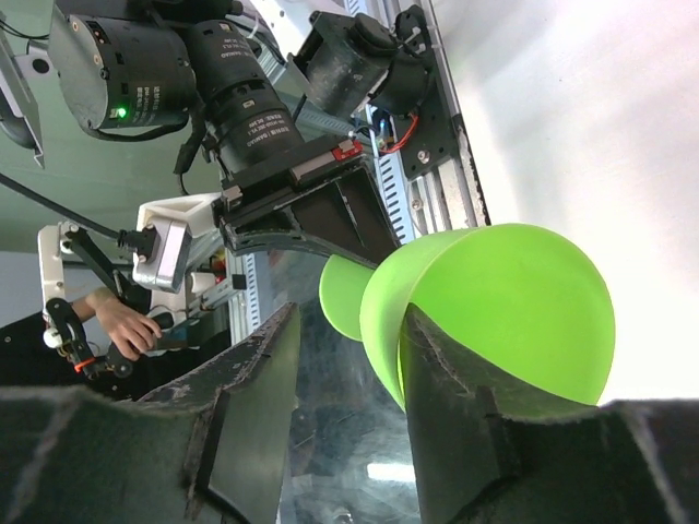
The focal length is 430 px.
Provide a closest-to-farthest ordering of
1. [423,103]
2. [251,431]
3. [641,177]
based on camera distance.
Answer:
[251,431] < [641,177] < [423,103]

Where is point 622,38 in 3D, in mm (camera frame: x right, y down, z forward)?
(209, -174, 329)

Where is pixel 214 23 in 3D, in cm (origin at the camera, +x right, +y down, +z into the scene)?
(-8.9, -15.3, 27.1)

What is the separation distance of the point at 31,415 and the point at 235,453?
3.5cm

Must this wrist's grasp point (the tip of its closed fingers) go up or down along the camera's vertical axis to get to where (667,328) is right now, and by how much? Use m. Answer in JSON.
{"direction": "down", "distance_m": 0.029}

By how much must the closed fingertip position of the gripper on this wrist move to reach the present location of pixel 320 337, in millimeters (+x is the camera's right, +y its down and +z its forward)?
(-44, 91, 457)

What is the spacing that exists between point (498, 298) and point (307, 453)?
20.46 inches

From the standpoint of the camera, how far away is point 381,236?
0.951 feet

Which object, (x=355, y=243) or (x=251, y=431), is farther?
(x=355, y=243)

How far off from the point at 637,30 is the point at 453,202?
0.656 ft

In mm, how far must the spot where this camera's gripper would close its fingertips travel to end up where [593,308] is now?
94

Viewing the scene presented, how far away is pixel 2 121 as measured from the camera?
0.566m

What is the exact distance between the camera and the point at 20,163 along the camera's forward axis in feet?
4.767

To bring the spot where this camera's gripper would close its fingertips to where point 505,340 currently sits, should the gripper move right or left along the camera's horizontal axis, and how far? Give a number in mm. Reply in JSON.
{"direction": "right", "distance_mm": 65}

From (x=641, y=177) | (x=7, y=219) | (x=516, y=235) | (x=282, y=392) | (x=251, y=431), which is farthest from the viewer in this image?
(x=7, y=219)

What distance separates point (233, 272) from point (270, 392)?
0.767 m

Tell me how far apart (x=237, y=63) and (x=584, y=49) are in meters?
0.281

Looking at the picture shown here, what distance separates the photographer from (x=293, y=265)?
2.213ft

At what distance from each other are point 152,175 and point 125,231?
1.743 meters

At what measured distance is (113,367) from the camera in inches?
35.86

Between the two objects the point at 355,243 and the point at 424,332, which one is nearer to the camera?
the point at 424,332

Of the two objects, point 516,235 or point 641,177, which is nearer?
point 516,235

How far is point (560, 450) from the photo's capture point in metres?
0.041

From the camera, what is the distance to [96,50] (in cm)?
20.9

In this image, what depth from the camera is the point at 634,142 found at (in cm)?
31.7

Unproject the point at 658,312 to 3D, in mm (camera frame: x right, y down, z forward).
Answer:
(216, 36, 299)

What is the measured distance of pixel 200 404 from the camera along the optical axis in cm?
6.6
